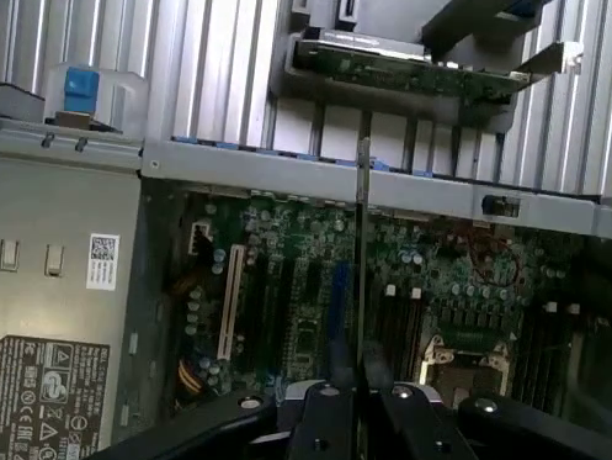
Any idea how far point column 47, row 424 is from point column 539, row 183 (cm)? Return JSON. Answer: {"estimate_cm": 40.1}
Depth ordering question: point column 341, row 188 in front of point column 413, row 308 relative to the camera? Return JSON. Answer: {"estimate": true}
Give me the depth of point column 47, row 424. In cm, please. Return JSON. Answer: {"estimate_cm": 22.7}
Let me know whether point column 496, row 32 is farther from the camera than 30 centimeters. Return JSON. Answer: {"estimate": true}
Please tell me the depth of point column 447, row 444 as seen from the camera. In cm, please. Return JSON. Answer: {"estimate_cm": 8.5}
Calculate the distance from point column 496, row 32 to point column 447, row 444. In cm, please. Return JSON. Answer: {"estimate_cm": 38.3}
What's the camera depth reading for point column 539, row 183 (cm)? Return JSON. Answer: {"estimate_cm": 42.0}
